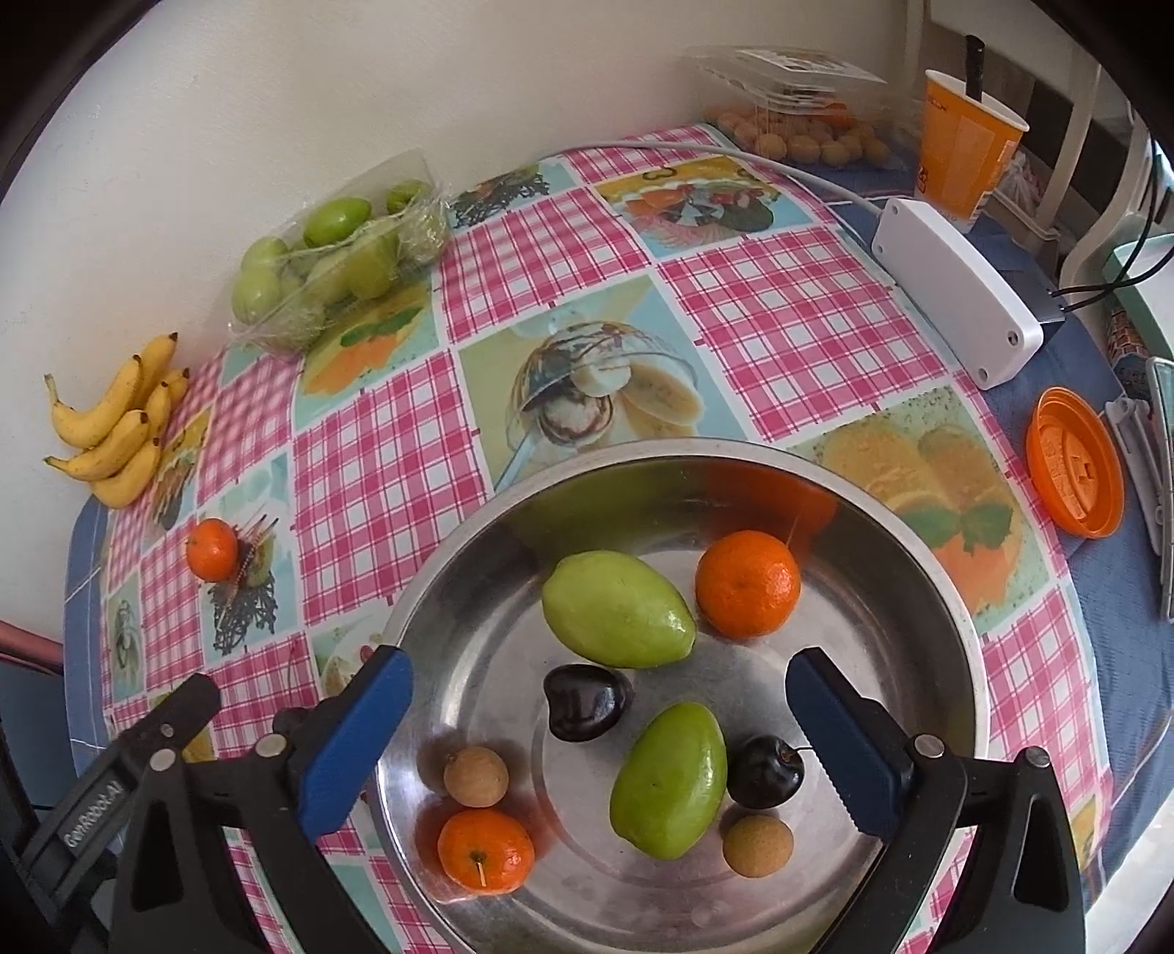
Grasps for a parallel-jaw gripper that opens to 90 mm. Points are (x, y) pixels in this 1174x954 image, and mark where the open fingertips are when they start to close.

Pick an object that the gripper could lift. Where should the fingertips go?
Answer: [[601, 743], [747, 792]]

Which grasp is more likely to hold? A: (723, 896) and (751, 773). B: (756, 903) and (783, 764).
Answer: B

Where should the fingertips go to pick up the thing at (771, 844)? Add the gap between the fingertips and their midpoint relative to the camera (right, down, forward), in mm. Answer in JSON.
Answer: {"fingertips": [[751, 881], [758, 794]], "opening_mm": 40, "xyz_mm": [61, 122, 131]}

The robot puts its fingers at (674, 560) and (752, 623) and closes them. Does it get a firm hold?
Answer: No

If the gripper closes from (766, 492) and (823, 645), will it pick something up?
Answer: No

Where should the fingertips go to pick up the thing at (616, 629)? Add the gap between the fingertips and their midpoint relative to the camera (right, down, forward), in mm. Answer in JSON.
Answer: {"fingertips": [[682, 526], [744, 682]], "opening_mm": 64, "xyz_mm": [44, 32, 161]}

